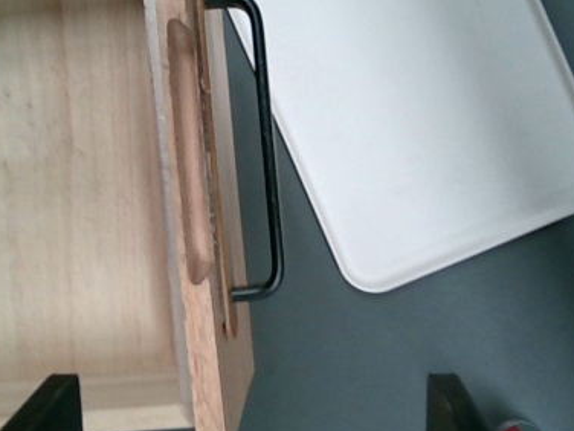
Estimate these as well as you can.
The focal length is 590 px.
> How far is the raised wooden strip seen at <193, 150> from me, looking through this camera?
29.8 cm
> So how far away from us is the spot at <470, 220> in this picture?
57.3 cm
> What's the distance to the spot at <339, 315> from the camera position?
59.0 cm
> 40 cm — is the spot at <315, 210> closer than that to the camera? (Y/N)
N
